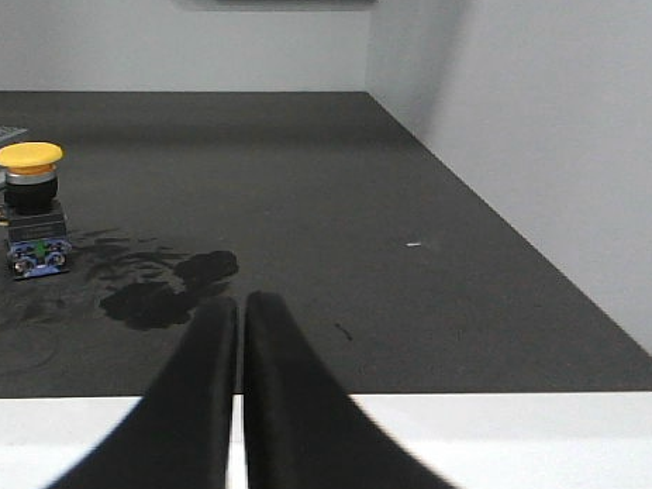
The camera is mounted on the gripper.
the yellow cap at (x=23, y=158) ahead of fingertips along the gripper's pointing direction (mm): 275
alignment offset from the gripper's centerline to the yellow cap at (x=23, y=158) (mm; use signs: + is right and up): (-121, -65)
